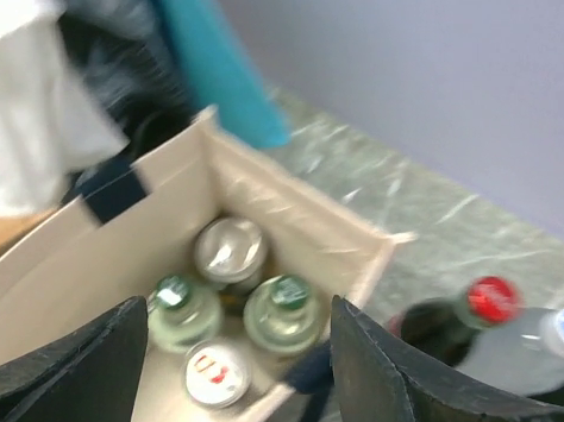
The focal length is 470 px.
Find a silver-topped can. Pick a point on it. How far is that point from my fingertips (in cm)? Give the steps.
Where the fingertips would meet: at (236, 308), depth ≈ 14.9 cm
Silver-topped can: at (232, 246), depth ≈ 37.1 cm
Forward = object depth − fingertip depth = 37.1 − 14.9 = 22.2 cm
Right of the fingertips ≈ -1.1 cm
Down from the fingertips ≈ -2.1 cm
Total distance = √(forward² + right² + down²) = √(22.2² + (-1.1)² + (-2.1)²) = 22.3 cm
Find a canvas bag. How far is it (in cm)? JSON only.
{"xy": [96, 254], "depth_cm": 31.0}
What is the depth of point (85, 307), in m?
0.345
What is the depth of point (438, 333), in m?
0.307
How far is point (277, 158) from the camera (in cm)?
57.9
